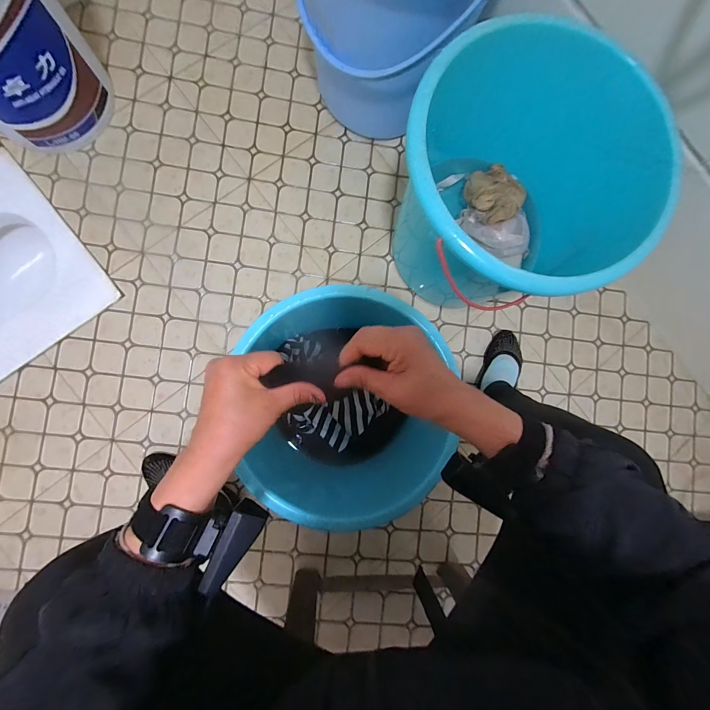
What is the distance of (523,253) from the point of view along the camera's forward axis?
685 mm

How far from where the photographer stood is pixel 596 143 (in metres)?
0.514

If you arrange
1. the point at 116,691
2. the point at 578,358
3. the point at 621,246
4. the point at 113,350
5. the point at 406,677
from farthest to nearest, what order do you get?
the point at 578,358, the point at 113,350, the point at 621,246, the point at 406,677, the point at 116,691

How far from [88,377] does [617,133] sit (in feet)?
3.630

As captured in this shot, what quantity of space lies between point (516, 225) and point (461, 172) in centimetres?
17.0

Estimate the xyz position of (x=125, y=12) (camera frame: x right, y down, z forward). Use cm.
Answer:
(-54.0, -80.6, 73.4)

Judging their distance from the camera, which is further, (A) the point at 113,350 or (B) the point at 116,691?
(A) the point at 113,350

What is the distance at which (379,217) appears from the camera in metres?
0.775

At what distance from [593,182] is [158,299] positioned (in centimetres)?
90.3

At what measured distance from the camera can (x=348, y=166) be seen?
2.557ft

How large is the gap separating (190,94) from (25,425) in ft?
2.814

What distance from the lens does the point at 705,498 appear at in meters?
0.838

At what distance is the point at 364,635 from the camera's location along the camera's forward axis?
0.732 m

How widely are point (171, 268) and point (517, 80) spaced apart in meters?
0.782

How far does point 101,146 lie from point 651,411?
1515 millimetres

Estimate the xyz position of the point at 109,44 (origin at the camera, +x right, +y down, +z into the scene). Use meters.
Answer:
(-0.574, -0.725, 0.730)

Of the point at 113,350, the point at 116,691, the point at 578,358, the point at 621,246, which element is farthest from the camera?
the point at 578,358

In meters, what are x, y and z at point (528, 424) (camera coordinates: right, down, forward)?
(0.314, 0.125, 0.564)

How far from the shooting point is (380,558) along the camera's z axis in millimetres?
737

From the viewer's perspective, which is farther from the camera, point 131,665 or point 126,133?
point 126,133

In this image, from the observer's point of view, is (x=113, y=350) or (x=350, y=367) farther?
(x=113, y=350)

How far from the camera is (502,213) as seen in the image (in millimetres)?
655

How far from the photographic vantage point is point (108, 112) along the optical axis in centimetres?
72.1
